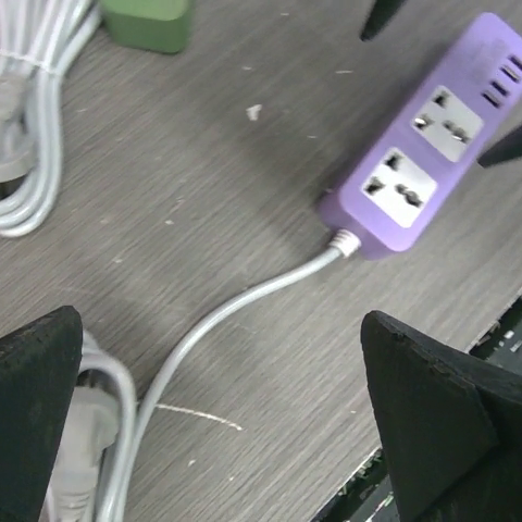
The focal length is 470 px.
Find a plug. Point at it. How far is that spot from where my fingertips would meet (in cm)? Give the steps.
Where the fingertips would meet: pixel (220, 320), depth ≈ 14.9 cm
Plug: pixel (383, 203), depth ≈ 24.7 cm
Ahead = object depth - fingertip depth = 24.7 - 14.9 = 9.8 cm
Right of the fingertips ≈ 8.4 cm
Down from the fingertips ≈ -5.0 cm
Straight-line distance = sqrt(ahead^2 + right^2 + down^2) = sqrt(9.8^2 + 8.4^2 + (-5.0)^2) = 13.8 cm
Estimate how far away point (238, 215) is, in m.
0.265
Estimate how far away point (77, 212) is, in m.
0.250
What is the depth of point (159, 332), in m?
0.250
